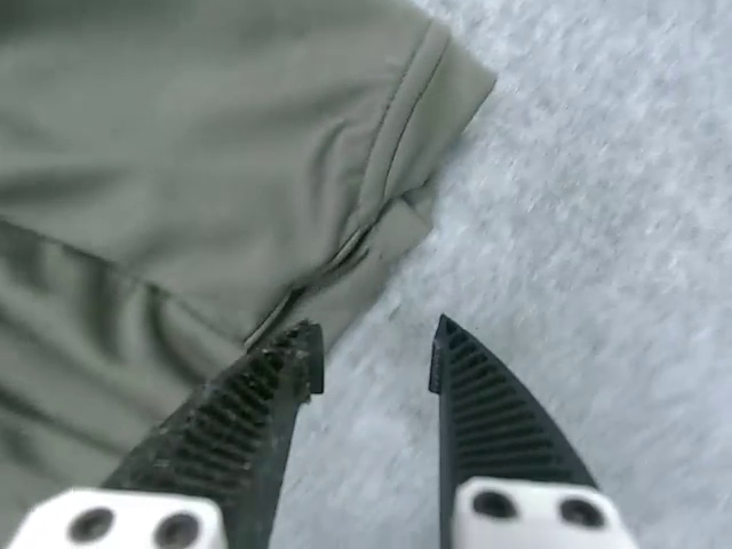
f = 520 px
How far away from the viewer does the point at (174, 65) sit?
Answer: 16.1 cm
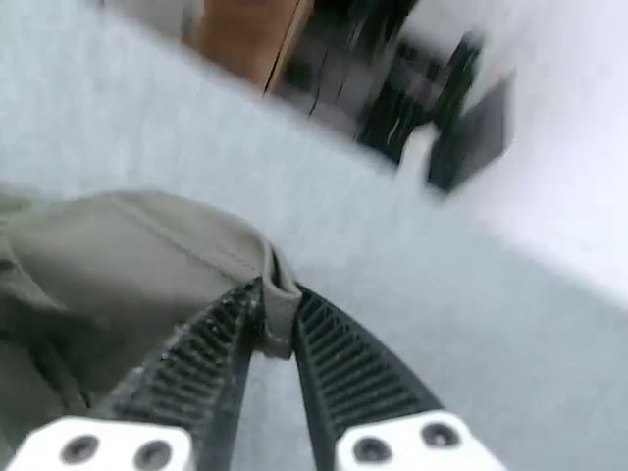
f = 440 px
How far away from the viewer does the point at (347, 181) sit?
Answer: 43.0 cm
